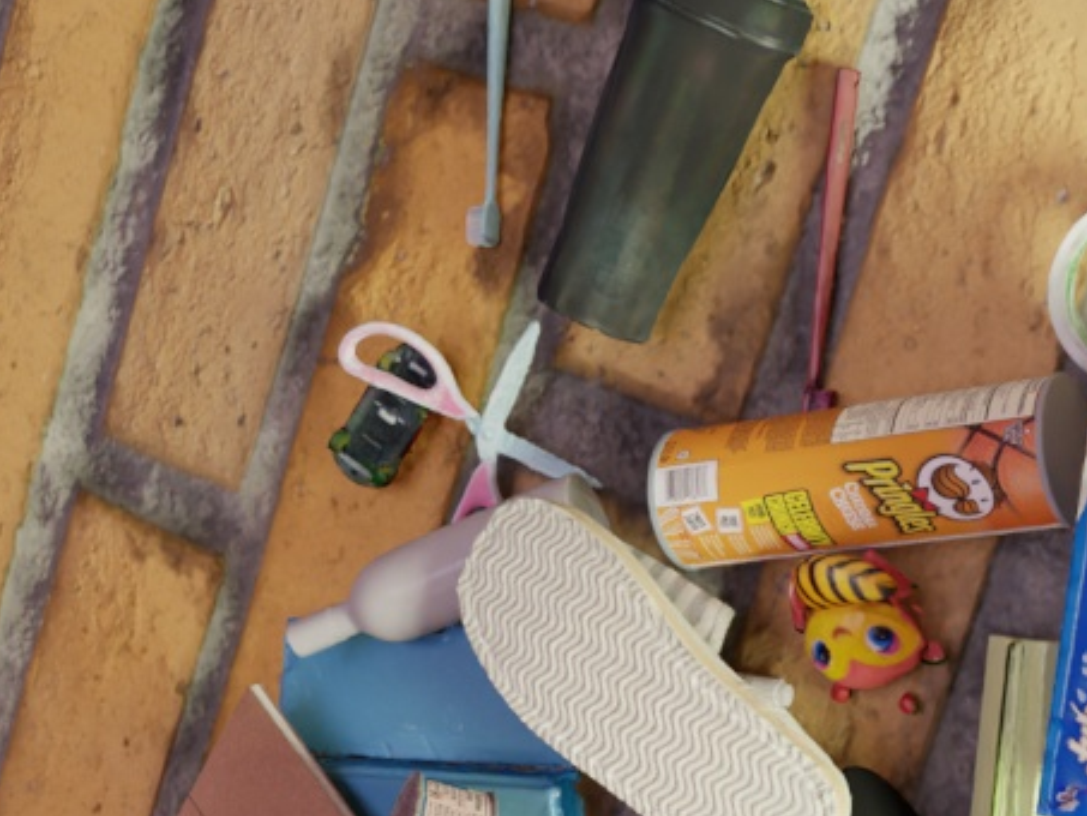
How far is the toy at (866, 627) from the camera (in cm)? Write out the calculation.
Opposite edges: (829, 554), (886, 687)
Actual size: about 7.3 cm
Size in the image = sqrt((886 - 829)^2 + (687 - 554)^2) = 145 px
Focal length: about 2200 px
Depth = focal length * actual size / size in the image = 2200 * 7.3 / 145 = 110.8 cm
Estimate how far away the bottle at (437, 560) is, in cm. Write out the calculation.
Opposite edges: (291, 649), (600, 498)
Actual size: about 19.3 cm
Size in the image = sqrt((600 - 291)^2 + (649 - 498)^2) = 344 px
Depth = focal length * actual size / size in the image = 2200 * 19.3 / 344 = 123.4 cm
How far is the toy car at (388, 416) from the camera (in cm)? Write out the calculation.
Opposite edges: (426, 357), (349, 479)
Actual size: about 8.4 cm
Size in the image = sqrt((426 - 349)^2 + (479 - 357)^2) = 144 px
Depth = focal length * actual size / size in the image = 2200 * 8.4 / 144 = 128.3 cm
